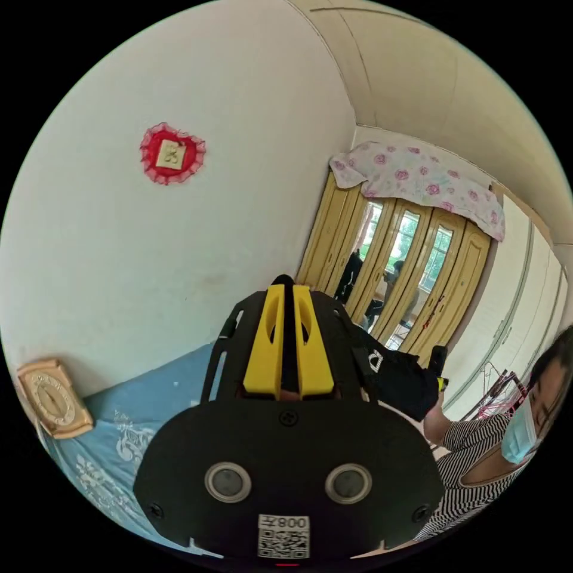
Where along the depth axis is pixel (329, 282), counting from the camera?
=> 165.3 centimeters
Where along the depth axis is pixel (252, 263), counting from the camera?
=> 112.6 centimeters
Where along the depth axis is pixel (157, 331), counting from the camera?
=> 67.1 centimeters
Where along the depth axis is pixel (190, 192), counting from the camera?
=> 55.7 centimeters
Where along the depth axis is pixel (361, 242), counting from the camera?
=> 148.9 centimeters
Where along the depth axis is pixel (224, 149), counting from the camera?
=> 56.5 centimeters
